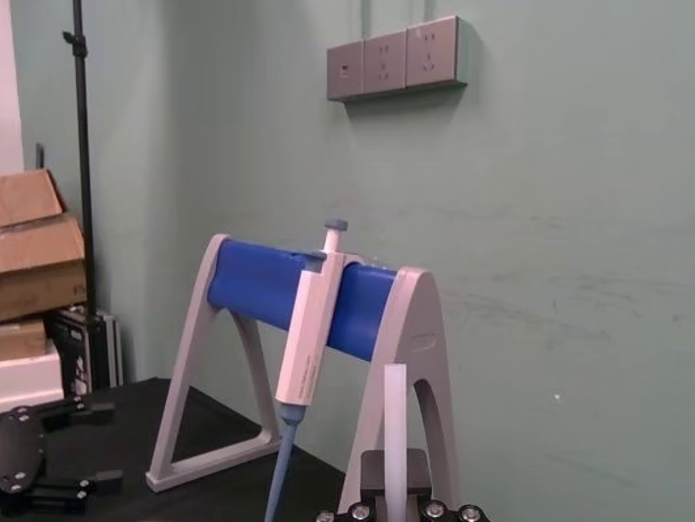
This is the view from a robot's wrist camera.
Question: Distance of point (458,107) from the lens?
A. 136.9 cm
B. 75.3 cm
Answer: B

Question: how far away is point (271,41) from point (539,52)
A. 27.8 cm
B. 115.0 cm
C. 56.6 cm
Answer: C

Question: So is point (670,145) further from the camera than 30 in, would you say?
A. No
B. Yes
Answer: A

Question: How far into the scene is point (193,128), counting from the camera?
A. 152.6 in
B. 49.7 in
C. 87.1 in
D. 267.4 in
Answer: B

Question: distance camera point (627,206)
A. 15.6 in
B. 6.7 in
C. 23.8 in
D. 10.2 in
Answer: C

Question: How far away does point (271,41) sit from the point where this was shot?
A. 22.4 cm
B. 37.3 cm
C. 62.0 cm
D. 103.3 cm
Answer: D

